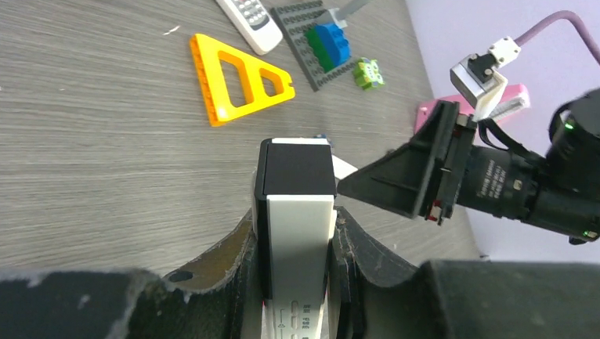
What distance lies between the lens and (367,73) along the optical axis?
57.5 cm

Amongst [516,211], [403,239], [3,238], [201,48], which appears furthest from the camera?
[403,239]

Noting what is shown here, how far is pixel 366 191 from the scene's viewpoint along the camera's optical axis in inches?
11.73

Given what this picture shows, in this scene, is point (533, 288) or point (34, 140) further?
point (34, 140)

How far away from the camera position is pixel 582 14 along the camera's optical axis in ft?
2.18

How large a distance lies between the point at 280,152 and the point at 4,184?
0.22 m

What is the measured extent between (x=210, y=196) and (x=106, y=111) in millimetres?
113

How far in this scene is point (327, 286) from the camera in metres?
0.12

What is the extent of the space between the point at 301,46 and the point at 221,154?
0.22m

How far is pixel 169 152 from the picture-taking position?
1.009 ft

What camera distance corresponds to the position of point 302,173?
0.321ft

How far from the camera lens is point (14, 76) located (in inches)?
9.50

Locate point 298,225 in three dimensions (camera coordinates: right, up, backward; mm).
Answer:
(0, -16, -96)

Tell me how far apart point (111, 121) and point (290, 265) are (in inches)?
9.44

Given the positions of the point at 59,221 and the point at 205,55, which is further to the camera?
the point at 205,55

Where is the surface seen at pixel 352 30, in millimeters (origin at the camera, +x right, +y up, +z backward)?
(98, 256, -622)

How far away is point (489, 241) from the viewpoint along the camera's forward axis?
0.79 metres

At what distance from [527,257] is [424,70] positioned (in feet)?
1.63

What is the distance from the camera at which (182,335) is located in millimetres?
41

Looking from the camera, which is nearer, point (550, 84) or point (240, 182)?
point (240, 182)

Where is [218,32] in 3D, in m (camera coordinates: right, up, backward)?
(-0.092, 0.157, -0.388)

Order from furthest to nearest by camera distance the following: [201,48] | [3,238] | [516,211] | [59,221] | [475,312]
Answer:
[201,48], [516,211], [59,221], [3,238], [475,312]
